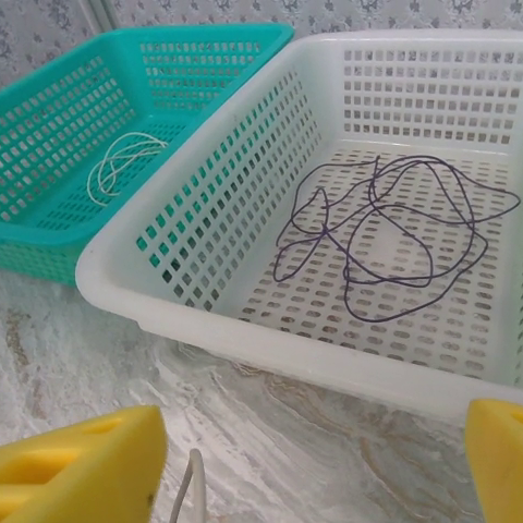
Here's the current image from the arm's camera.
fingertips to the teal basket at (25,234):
0.235 m
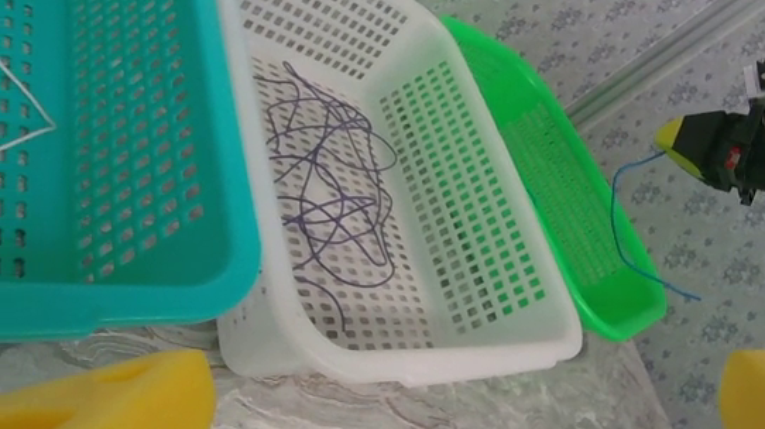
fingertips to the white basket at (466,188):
0.386 m
